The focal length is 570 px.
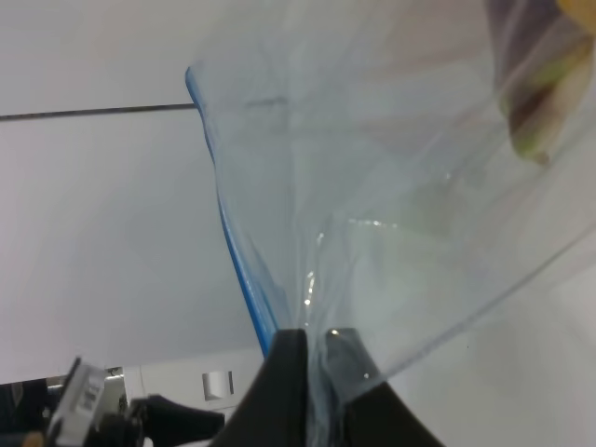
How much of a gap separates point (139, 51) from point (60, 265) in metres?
0.32

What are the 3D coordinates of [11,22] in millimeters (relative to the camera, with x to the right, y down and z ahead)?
(-328, -229, 651)

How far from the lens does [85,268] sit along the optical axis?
2.644 feet

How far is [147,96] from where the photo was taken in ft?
2.31

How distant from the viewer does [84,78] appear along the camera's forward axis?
0.69 meters

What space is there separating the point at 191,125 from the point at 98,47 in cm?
13.8

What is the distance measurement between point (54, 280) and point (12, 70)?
0.29 meters

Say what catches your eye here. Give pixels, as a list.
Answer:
- blue strip (245,279)

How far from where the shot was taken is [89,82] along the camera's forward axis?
695mm

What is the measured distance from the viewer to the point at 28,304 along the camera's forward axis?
813 mm

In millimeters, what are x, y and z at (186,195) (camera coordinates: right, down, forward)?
(-155, -40, 774)

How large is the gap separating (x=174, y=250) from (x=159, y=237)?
32 millimetres

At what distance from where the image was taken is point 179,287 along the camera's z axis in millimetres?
857

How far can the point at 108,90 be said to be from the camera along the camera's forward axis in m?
0.70

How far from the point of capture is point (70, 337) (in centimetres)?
86.0
